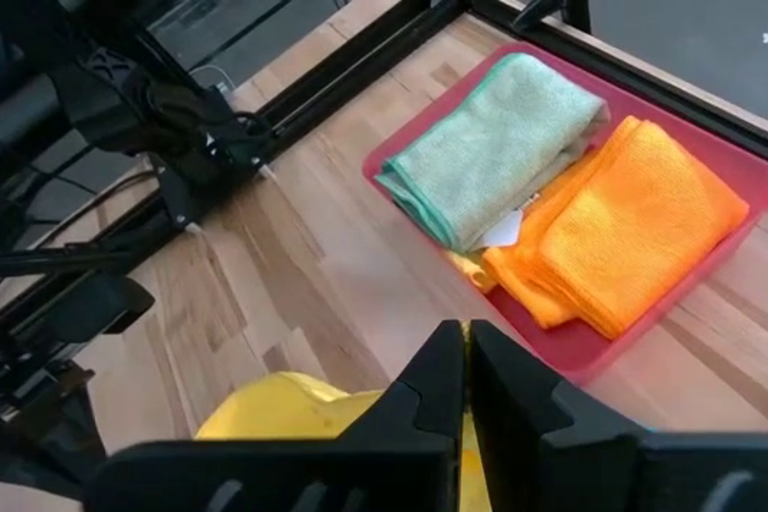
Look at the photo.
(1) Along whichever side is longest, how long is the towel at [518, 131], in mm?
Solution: It's about 162 mm long.
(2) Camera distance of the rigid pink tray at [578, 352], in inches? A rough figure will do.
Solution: 13 in from the camera.
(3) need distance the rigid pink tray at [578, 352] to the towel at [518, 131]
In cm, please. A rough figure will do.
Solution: The distance is about 17 cm.
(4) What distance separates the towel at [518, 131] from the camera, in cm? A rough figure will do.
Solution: Roughly 37 cm from the viewpoint.
